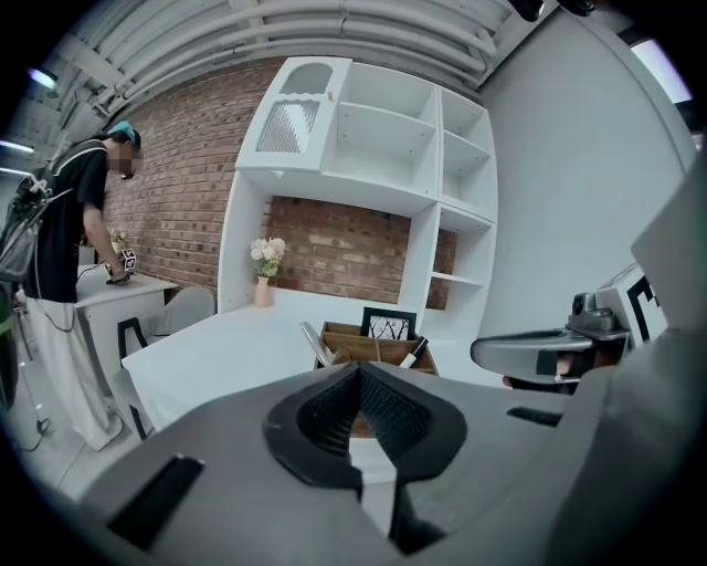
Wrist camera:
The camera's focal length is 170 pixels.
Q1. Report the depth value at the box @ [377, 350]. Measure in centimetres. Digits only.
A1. 25.9

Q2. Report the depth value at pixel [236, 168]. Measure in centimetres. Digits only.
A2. 43.0

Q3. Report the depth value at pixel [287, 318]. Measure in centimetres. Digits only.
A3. 59.3

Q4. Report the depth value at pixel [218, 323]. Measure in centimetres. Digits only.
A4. 42.7

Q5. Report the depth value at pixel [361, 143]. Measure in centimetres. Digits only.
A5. 66.2

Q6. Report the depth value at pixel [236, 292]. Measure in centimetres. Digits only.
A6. 58.2

